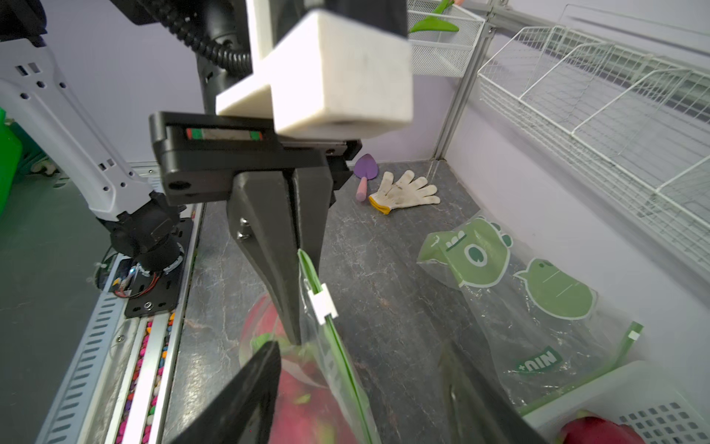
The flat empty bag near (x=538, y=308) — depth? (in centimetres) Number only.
39
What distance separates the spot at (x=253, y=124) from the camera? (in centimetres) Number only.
11
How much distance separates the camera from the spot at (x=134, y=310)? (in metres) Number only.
0.41
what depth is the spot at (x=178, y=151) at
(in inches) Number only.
4
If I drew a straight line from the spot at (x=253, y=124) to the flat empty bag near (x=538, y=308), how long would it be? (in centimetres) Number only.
47
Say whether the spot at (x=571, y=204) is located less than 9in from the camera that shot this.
no
